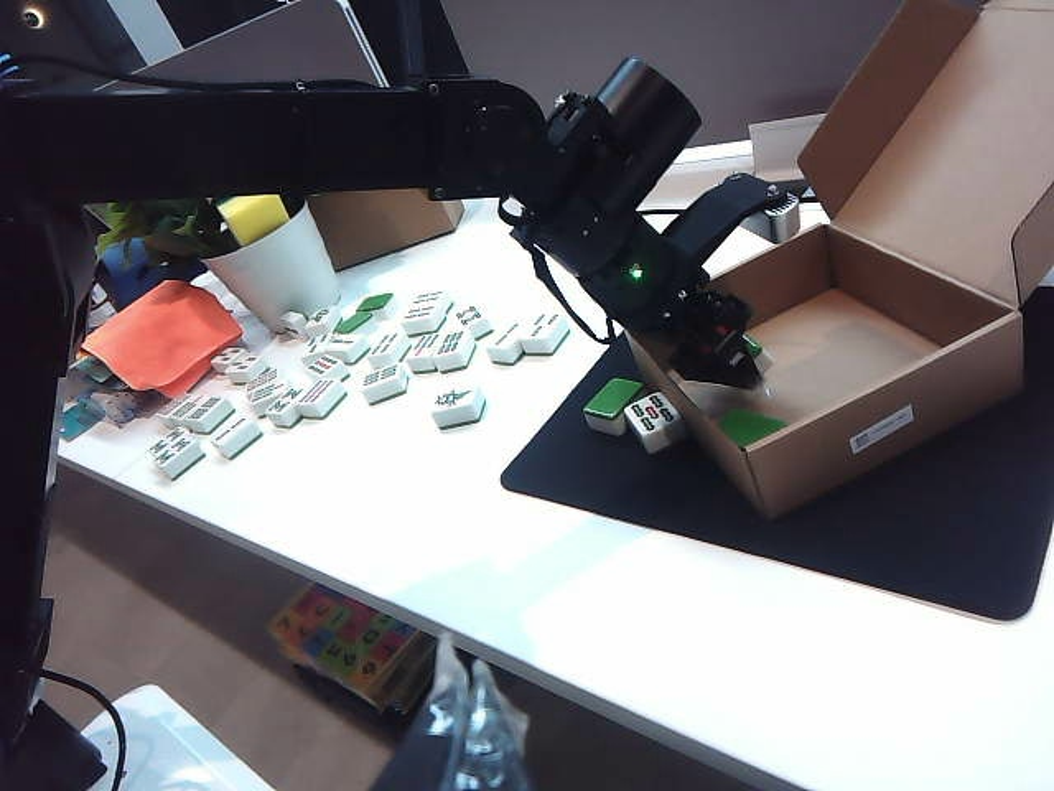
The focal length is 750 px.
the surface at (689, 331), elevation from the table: 10.8 cm
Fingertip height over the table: 29.2 cm
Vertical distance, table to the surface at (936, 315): 2.9 cm
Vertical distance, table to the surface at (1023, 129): 11.4 cm
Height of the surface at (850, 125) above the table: 12.5 cm
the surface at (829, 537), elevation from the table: 0.0 cm
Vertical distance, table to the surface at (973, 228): 7.2 cm
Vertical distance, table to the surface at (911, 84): 13.5 cm
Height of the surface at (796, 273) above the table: 3.0 cm
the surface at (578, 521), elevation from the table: 0.0 cm
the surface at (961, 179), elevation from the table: 9.0 cm
